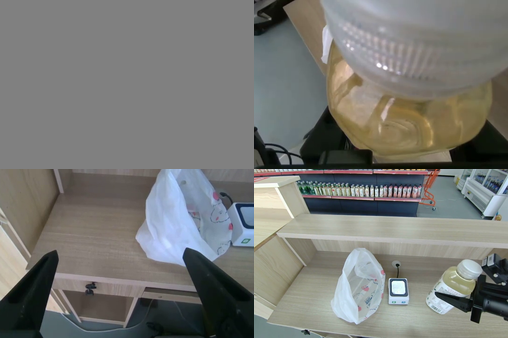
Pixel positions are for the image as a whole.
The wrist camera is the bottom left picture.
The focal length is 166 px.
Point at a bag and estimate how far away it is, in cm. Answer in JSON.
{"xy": [179, 219], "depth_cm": 36.1}
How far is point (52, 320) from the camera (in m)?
1.035
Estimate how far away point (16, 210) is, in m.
0.406
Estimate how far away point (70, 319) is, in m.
1.034
